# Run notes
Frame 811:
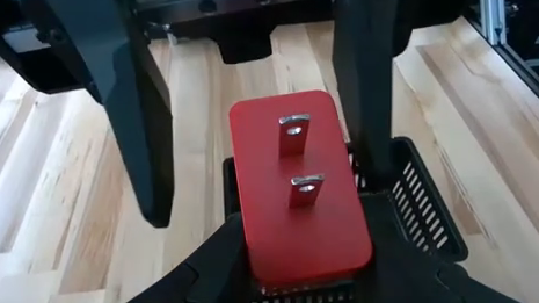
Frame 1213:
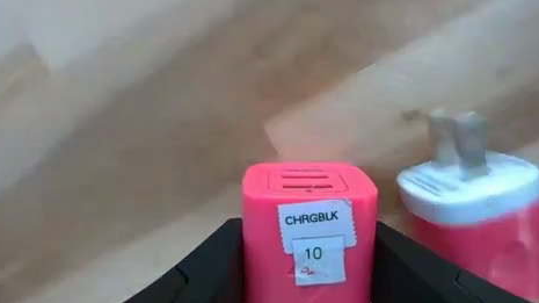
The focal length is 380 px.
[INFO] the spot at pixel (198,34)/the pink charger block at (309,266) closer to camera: pink charger block at (309,266)
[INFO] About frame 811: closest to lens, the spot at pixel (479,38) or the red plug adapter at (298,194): red plug adapter at (298,194)
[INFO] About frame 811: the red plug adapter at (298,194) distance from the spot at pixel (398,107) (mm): 378
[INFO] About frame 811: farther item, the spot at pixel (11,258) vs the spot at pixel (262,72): spot at pixel (262,72)
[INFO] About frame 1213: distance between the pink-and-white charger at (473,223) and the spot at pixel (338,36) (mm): 63
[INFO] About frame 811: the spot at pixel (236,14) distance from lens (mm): 141
